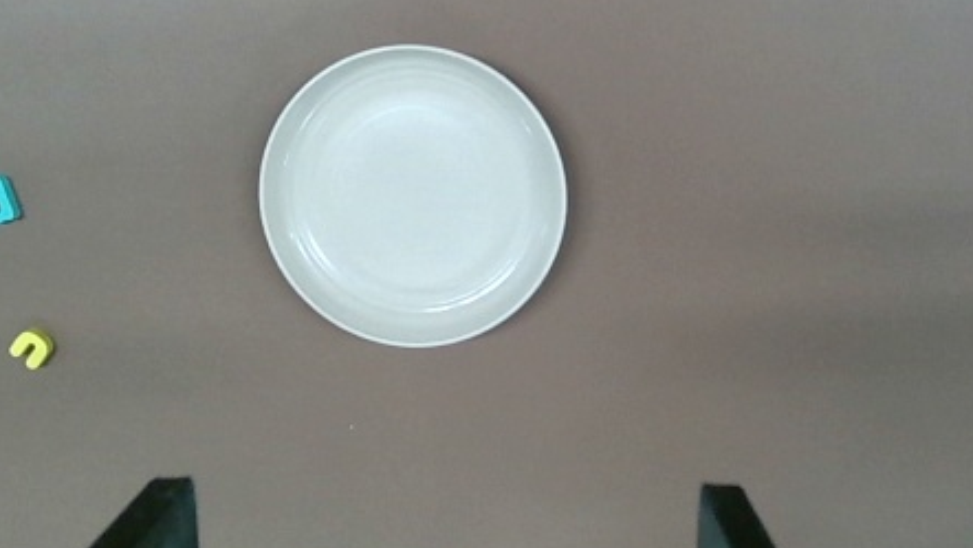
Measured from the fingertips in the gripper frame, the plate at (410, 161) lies 2.0 inches left, 1.3 inches up and 15.9 inches forward.
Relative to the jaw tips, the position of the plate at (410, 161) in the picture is higher.
